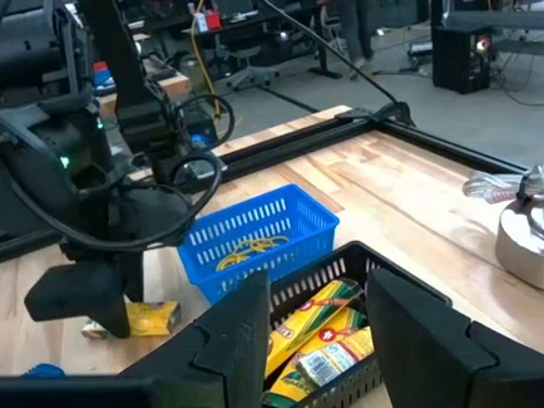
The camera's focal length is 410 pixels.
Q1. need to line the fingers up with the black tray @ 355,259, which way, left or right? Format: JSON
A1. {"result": "right"}

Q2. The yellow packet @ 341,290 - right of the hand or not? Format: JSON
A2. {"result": true}

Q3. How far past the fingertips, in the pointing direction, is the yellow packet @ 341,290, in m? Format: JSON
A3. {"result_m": 0.200}

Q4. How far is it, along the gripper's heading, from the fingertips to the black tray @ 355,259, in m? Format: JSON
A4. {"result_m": 0.237}

